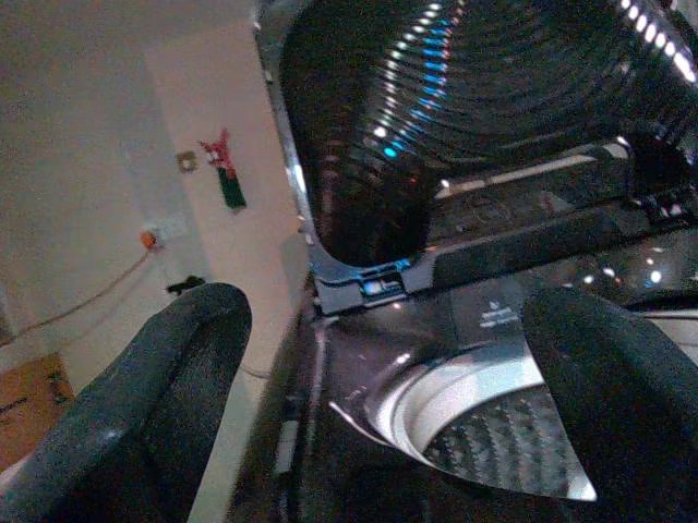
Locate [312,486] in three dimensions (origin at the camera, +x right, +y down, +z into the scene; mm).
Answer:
(-19, 109, 217)

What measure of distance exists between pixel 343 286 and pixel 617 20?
39.3 cm

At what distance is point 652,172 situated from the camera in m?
0.480

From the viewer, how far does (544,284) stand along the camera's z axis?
0.508 m

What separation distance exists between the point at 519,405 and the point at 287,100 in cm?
46.7

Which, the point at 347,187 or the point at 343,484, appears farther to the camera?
the point at 347,187

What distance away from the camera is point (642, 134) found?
1.524 feet

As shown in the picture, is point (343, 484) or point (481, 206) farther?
point (481, 206)

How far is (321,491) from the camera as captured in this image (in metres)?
0.218

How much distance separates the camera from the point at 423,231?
1.581 feet

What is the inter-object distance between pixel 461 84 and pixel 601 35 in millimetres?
148

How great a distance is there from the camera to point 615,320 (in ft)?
0.255

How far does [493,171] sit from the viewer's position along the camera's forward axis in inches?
18.36

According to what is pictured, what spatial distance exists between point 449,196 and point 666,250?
245mm

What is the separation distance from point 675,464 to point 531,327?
43mm

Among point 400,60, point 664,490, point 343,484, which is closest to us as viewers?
point 664,490

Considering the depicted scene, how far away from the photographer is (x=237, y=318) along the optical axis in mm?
95

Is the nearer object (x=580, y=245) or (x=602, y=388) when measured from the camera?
(x=602, y=388)

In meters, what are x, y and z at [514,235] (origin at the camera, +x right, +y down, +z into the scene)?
(0.185, -0.032, 0.502)

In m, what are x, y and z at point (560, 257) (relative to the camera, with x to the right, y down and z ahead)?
(0.242, -0.008, 0.510)

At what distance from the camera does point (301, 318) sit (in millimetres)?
452

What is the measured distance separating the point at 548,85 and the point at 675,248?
0.755 feet

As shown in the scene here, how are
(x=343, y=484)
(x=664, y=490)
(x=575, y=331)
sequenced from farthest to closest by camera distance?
(x=343, y=484) → (x=575, y=331) → (x=664, y=490)
